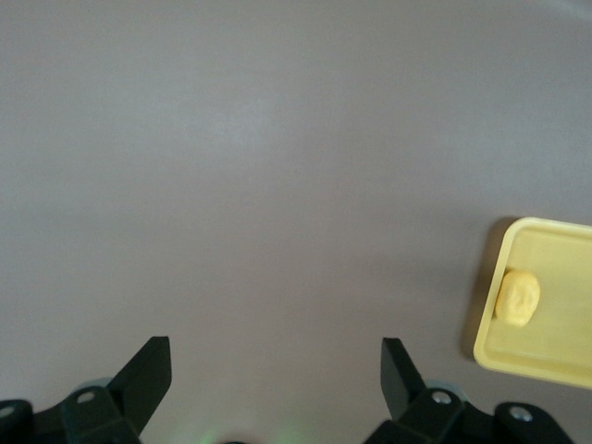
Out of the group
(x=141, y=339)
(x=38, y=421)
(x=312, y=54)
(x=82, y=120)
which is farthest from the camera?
(x=141, y=339)

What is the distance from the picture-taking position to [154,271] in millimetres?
653

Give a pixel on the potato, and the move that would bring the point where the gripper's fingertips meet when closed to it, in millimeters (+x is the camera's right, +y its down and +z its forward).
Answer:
(517, 297), offset (356, 51, 398)

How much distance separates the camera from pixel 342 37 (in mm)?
556

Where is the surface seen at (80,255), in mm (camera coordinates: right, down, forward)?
(-409, 56, 665)

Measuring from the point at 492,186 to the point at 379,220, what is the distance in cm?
18.8

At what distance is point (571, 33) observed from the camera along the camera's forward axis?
0.52 m

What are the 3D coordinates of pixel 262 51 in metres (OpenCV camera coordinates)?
(-0.059, -0.279, 0.571)

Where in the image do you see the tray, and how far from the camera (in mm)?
(555, 263), 570 mm

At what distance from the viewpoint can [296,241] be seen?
0.62 meters

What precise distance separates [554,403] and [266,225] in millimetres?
577

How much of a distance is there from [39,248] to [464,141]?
78.2 centimetres

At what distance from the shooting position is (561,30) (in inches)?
20.59

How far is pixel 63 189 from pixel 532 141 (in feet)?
2.63

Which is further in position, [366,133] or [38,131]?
[38,131]

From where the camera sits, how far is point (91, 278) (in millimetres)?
670

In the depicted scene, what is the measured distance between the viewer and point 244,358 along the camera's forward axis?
66.1 centimetres

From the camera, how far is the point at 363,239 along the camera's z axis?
60.4 centimetres

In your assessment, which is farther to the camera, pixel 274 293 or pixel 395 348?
pixel 274 293
